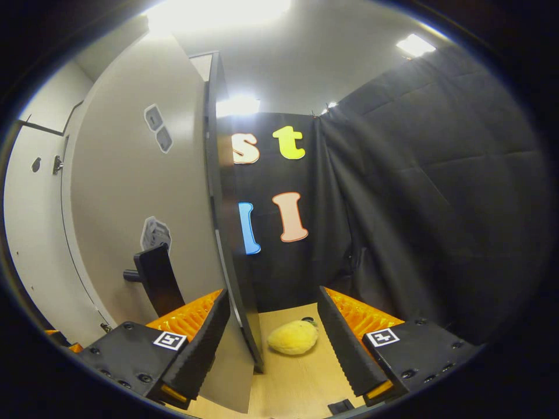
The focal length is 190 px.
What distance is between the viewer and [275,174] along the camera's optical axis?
106.6 centimetres

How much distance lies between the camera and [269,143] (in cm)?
109.1

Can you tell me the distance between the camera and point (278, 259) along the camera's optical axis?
98.2 centimetres

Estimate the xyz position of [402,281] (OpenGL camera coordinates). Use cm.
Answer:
(54.7, -35.3, -63.6)

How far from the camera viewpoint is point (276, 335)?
0.498 m

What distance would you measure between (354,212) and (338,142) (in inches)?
20.58

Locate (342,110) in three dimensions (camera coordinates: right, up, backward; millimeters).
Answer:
(413, 727, -1006)

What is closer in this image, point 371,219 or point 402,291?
point 402,291

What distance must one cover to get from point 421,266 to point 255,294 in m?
0.822

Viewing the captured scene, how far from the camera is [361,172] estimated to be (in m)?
0.923

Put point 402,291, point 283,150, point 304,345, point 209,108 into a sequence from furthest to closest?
point 283,150 > point 402,291 > point 304,345 > point 209,108

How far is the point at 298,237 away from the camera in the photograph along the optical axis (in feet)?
3.447

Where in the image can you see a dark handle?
(156, 281)

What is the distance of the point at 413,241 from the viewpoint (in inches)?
24.16

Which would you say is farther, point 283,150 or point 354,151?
point 283,150

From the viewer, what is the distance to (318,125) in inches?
49.62

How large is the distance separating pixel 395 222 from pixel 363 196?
0.837 ft

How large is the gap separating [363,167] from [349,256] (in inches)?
22.72
